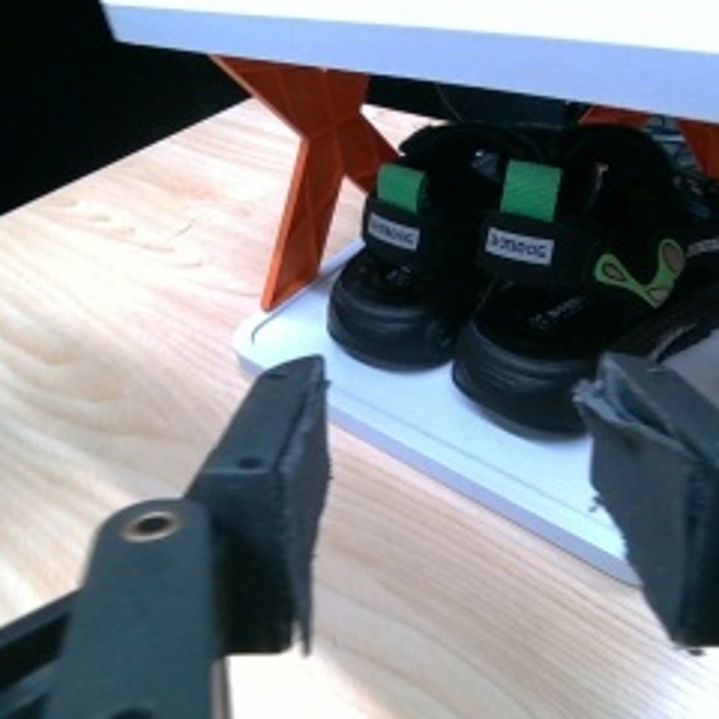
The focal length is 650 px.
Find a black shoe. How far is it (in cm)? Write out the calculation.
Position in the image: (615, 253)
Opposite edges: (560, 432), (656, 145)
Size in the image = √((656 - 560)² + (432 - 145)²) = 303 px
Actual size ≈ 12.6 cm
Depth = focal length · actual size / size in the image = 650 · 12.6 / 303 = 27.0 cm
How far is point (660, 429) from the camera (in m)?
0.081
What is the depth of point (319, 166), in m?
0.338
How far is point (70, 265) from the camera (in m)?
0.436
